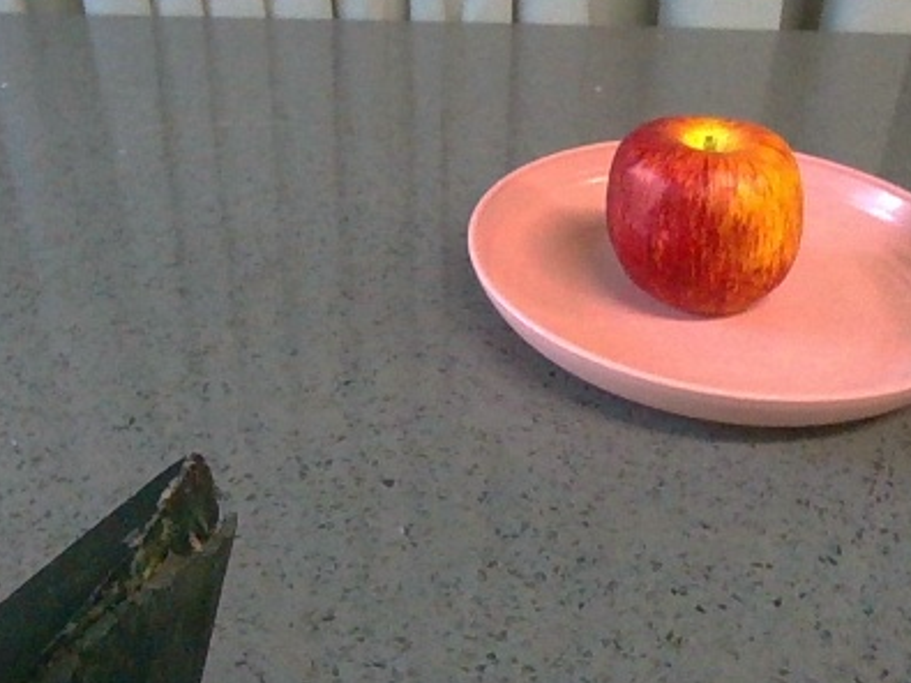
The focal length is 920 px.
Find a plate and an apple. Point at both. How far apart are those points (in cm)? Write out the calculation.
Plate: at (875, 333), depth ~ 33.2 cm
Apple: at (706, 218), depth ~ 30.9 cm
Difference in the image plane ~ 7.7 cm
Depth difference = 33.2 - 30.9 = 2.3 cm
Straight-line distance = sqrt(difference in the image plane**2 + depth difference**2) = sqrt(7.7**2 + 2.3**2) = 8.0 cm
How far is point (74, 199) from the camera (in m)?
0.43
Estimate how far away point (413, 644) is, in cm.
22.0
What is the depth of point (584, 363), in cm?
28.1
